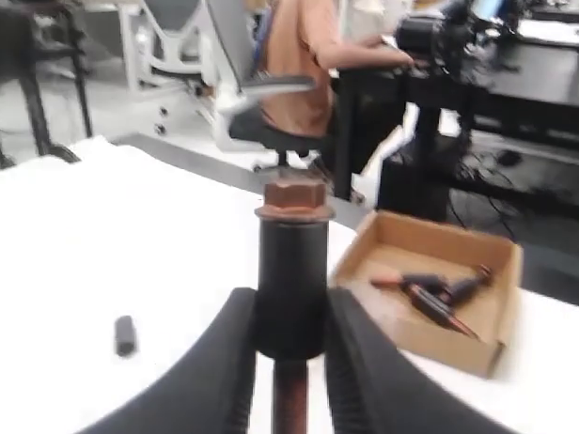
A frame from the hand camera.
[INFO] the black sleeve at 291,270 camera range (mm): 110
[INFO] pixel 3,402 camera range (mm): 349
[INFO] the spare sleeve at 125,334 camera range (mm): 390
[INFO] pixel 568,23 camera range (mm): 2221
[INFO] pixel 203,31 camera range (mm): 2503
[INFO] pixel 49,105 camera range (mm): 2897
